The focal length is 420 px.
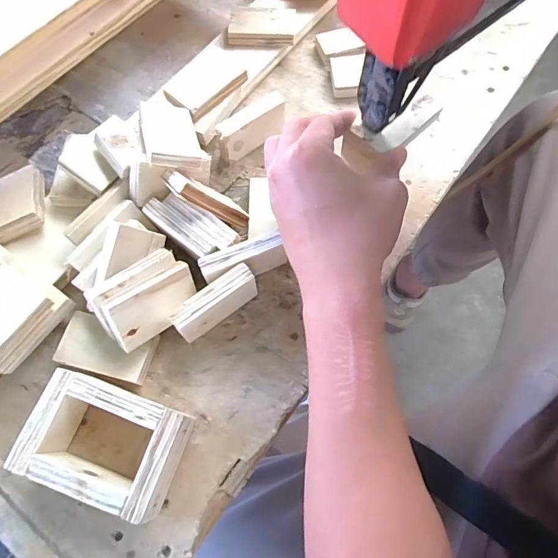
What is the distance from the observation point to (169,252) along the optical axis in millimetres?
340

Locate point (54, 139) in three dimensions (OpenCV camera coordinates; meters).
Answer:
(-0.229, -0.142, 0.426)

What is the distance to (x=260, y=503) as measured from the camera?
42.1 centimetres

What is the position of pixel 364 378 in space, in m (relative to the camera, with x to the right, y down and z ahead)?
(0.052, 0.060, 0.251)

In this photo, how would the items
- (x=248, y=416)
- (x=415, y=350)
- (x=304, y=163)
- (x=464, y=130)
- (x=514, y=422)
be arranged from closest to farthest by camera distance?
1. (x=304, y=163)
2. (x=248, y=416)
3. (x=514, y=422)
4. (x=464, y=130)
5. (x=415, y=350)

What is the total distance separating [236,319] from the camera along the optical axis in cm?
35.7

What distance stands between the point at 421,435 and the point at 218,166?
338 millimetres

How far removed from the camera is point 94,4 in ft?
1.23

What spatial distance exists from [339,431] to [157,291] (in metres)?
0.17

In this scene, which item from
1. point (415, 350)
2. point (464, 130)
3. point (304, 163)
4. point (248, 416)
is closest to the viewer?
point (304, 163)

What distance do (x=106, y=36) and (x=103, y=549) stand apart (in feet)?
1.44

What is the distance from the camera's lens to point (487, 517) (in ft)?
1.10

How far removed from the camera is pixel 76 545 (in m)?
0.29

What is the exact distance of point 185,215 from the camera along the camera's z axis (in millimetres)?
349

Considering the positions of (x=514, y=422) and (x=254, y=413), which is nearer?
(x=254, y=413)

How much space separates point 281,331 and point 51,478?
0.624ft

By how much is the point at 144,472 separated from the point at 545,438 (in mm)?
312

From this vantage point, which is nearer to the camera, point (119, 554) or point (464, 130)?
point (119, 554)

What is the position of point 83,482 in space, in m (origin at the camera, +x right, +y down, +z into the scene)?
(-0.127, 0.132, 0.271)

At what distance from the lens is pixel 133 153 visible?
1.148 ft

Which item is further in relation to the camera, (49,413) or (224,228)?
(224,228)

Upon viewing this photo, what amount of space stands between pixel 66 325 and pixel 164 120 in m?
0.20

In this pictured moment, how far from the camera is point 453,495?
36.3 cm
